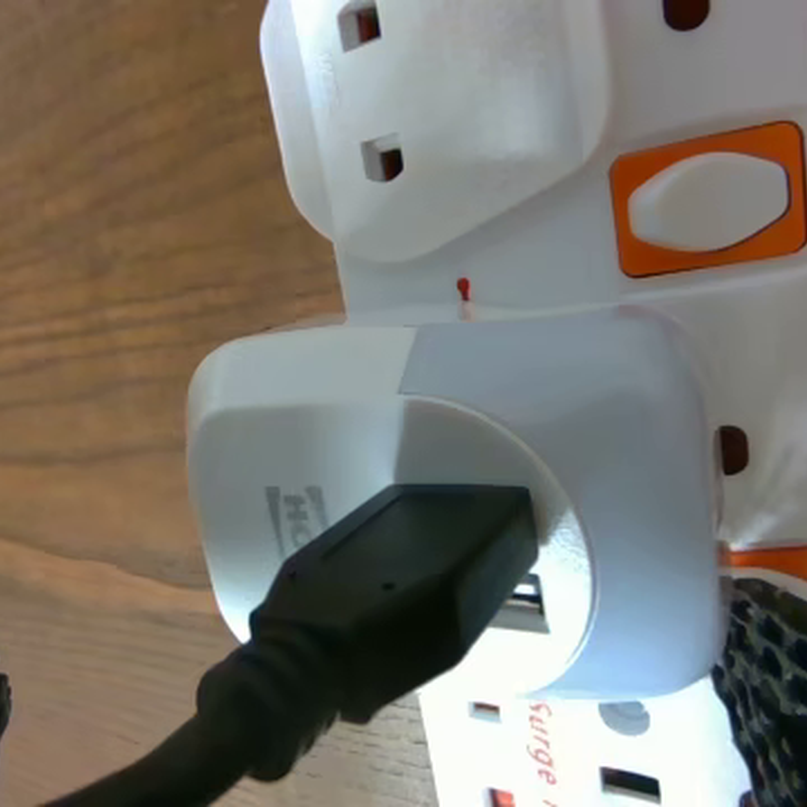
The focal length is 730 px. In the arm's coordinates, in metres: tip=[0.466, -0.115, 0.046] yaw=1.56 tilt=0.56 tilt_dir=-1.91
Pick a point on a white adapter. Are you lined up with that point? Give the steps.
White adapter: pixel (559, 153)
Going straight down, the gripper lands at: (475, 517)
Gap right in the picture ≈ 0.019 m
Gap up in the picture ≈ 0.064 m
Picture right, in the arm's axes = (cos(yaw), sin(yaw)) = (cos(1.56), sin(1.56)) = (0.011, 1.000)
Picture up, in the arm's axes = (-sin(yaw), cos(yaw)) = (-1.000, 0.011)
Move = gap right × picture right + gap up × picture up = 0.019 × (0.011, 1.000) + 0.064 × (-1.000, 0.011) = (-0.064, 0.020) m
New position = tip + move = (0.466, -0.115) + (-0.064, 0.020) = (0.402, -0.095) m
Distance to move = √((-0.064)² + 0.020²) = 0.067 m
Lined up (within 0.02 m)? 0.067 ≥ 0.02, so no
